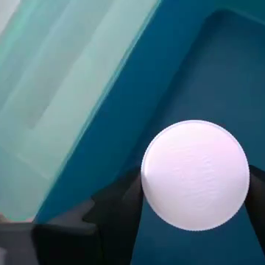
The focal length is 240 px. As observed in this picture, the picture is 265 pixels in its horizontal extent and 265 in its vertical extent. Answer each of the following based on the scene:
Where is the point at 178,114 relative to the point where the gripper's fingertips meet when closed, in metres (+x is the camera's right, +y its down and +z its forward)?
(0.013, -0.036, 0.098)

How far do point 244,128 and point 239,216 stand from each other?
2.86 inches

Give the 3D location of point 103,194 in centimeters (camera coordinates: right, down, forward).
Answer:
(-0.9, 2.0, 7.8)

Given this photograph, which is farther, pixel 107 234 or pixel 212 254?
pixel 212 254

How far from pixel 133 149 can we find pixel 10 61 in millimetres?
166

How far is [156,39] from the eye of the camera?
0.163 m

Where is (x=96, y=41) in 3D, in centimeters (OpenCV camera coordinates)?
(-3.4, -8.9, 24.1)

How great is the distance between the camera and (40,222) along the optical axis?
0.529 feet

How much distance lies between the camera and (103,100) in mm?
153

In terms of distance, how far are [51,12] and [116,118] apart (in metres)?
0.162

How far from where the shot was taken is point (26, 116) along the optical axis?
0.255 metres

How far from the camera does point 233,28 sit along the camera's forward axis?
19.9 cm

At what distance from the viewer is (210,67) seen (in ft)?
0.659

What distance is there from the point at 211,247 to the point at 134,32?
20.4 cm

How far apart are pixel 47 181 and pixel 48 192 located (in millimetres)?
83

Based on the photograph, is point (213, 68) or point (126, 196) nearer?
point (126, 196)

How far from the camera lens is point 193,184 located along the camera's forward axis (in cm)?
9.9

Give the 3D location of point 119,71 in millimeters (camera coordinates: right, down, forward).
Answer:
(-7, -38, 152)

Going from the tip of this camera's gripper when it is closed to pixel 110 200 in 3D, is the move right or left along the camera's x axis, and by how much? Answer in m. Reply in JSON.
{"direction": "left", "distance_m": 0.033}

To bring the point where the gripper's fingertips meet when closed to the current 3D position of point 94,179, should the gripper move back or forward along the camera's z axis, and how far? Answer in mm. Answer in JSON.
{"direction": "forward", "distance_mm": 81}

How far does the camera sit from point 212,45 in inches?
7.99

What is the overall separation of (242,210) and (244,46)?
0.139 metres

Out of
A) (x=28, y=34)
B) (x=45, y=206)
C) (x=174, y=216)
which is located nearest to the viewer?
(x=174, y=216)

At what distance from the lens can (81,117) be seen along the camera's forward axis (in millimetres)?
237

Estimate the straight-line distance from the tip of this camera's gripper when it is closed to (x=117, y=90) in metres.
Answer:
0.079

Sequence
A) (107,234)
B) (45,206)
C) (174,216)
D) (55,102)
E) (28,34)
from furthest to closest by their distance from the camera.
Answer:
(28,34)
(55,102)
(45,206)
(174,216)
(107,234)
